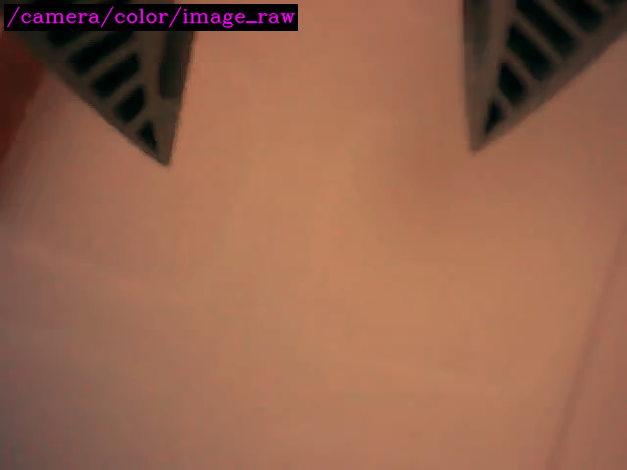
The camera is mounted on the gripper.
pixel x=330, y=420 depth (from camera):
17.8 centimeters
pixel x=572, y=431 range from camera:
17.8 centimeters
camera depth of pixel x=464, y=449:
17.7 centimeters
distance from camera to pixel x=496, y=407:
18.3 centimeters
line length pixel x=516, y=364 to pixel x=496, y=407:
2.0 centimeters
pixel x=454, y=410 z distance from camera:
17.9 centimeters
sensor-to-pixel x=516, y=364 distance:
18.9 centimeters
